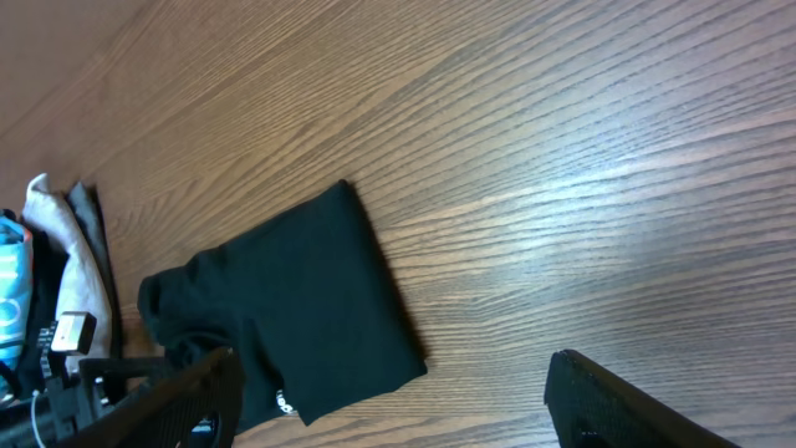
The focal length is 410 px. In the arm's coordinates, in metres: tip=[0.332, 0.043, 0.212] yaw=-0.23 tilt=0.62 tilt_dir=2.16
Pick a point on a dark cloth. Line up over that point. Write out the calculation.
Dark cloth: pixel (286, 294)
Spot straight below the gripper: (538, 266)
Error right in the image ≈ -0.226 m
Error up in the image ≈ -0.039 m
Image right, in the arm's axes = (cos(yaw), sin(yaw)) = (cos(-0.23), sin(-0.23)) = (0.974, -0.228)
Image up, in the arm's axes = (-sin(yaw), cos(yaw)) = (0.228, 0.974)
Move = error right × image right + error up × image up = -0.226 × (0.974, -0.228) + (-0.039) × (0.228, 0.974) = (-0.229, 0.014) m
Target = tip + move = (0.332, 0.043) + (-0.229, 0.014) = (0.103, 0.057) m
Distance to move = √((-0.229)² + 0.014²) = 0.229 m
Already lined up (within 0.02 m)? 0.229 ≥ 0.02, so no
